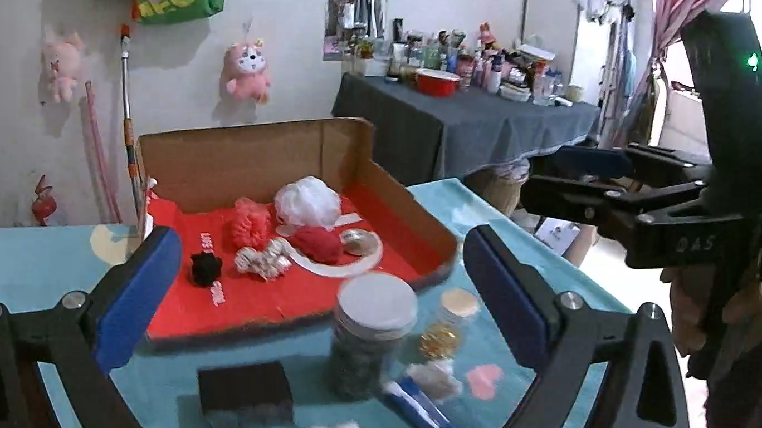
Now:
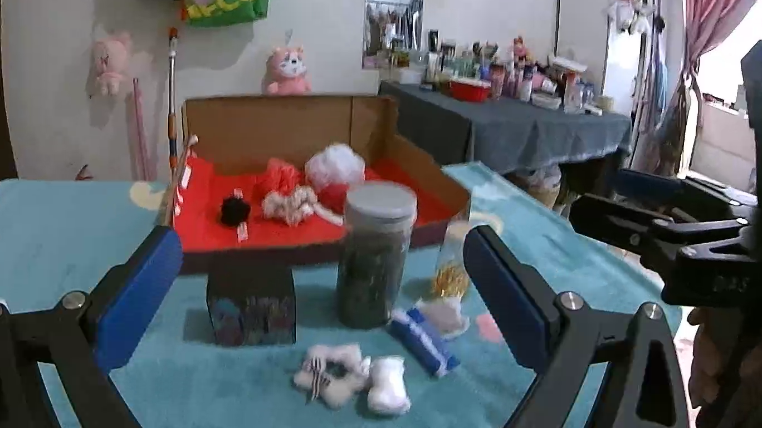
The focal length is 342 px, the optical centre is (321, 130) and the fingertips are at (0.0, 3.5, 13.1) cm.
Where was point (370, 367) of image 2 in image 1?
out of view
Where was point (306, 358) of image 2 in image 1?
out of view
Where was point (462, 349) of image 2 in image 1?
[456, 413]
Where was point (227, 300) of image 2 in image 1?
[223, 411]
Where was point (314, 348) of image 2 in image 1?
out of view
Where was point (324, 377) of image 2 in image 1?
out of view
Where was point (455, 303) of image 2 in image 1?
[446, 366]
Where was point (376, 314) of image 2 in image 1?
[370, 391]
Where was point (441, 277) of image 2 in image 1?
[431, 339]
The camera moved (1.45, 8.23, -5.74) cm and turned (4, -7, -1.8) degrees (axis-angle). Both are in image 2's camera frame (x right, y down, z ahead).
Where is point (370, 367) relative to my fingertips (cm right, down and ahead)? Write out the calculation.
Match in image 1: out of view, so can't triangulate
Estimated depth ≈ 20.8 cm
Right of the camera ≈ 3.6 cm
Down from the camera ≈ 17.6 cm
From the fingertips = (right, down, depth) − fingertips = (3.6, 17.6, 20.8) − (0.0, 3.5, 13.1) = (3.6, 14.1, 7.7) cm
Would closing now pinch that exact spot? no
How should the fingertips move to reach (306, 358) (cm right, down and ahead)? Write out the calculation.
Match in image 1: out of view, so can't triangulate
Estimated depth ≈ 22.5 cm
Right of the camera ≈ -1.2 cm
Down from the camera ≈ 17.9 cm
From the fingertips = (right, down, depth) − fingertips = (-1.2, 17.9, 22.5) − (0.0, 3.5, 13.1) = (-1.2, 14.4, 9.4) cm
Would closing now pinch that exact spot? no
